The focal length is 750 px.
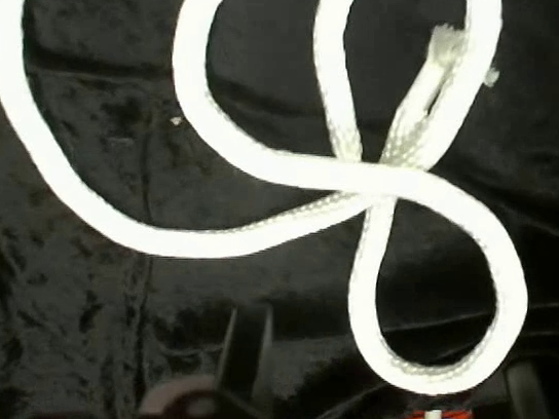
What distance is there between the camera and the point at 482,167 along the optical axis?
0.35 metres

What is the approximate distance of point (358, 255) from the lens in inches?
14.53

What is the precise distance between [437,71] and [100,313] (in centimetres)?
21.9

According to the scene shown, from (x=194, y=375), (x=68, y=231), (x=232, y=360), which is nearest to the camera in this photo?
(x=232, y=360)

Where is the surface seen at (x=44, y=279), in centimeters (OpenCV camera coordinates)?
(-12.3, 3.7, 40.5)

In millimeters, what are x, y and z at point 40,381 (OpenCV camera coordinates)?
(-134, 98, 434)

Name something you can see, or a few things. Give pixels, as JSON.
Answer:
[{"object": "white rope", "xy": [382, 181]}]

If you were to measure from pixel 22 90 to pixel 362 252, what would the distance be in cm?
17.3

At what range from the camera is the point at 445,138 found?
0.33 m

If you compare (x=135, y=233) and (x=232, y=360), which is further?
(x=135, y=233)

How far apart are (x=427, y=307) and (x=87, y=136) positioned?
0.18m

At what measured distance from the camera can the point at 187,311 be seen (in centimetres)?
40.3

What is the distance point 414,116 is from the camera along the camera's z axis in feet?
1.09

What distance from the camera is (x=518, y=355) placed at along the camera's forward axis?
343mm

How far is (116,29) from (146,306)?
0.478 ft

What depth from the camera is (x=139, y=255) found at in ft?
1.29

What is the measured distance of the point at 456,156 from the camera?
1.144ft

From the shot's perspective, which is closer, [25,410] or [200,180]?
[200,180]
